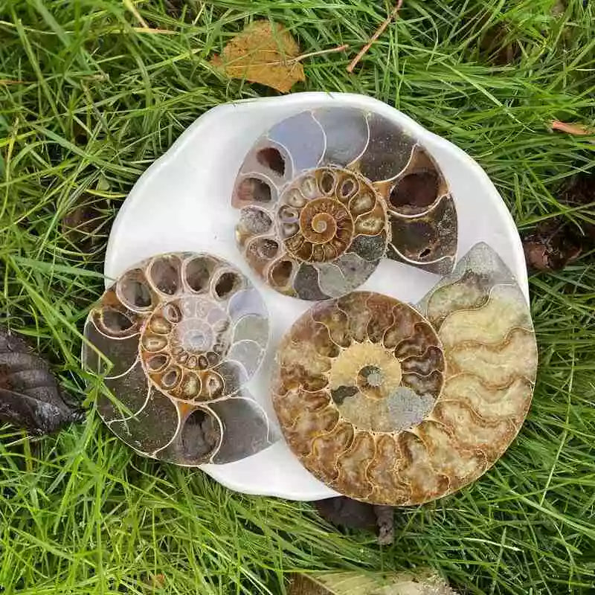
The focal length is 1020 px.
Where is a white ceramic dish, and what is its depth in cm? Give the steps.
Position in the image: (212, 220)
Edges: (111, 238), (518, 241)
Size in pixels = √((518 − 111)² + (241 − 238)²) = 407 px
Actual size ≈ 13.7 cm
Depth = focal length × actual size ÷ size in pixels = 1020 × 13.7 ÷ 407 = 34.3 cm
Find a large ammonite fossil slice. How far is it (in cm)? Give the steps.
Position in the image: (409, 385)
Edges: (291, 445), (529, 323)
Size in pixels = √((529 − 291)² + (445 − 323)²) = 267 px
Actual size ≈ 9.1 cm
Depth = focal length × actual size ÷ size in pixels = 1020 × 9.1 ÷ 267 = 34.8 cm
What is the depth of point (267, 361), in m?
0.35
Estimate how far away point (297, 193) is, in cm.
33.7
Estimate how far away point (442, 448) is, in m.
0.35
